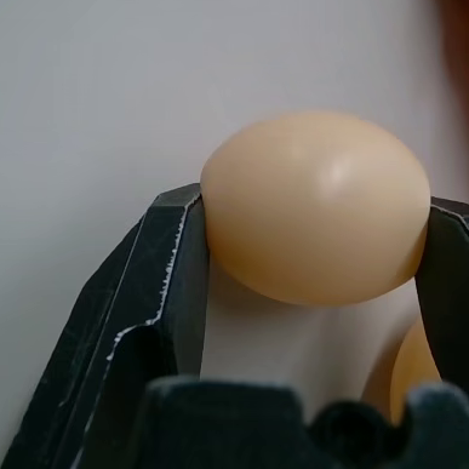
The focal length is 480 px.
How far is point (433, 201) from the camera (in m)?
0.092
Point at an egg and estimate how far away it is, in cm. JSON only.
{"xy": [314, 206], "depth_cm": 8.0}
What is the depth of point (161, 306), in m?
0.061
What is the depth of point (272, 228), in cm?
8.1
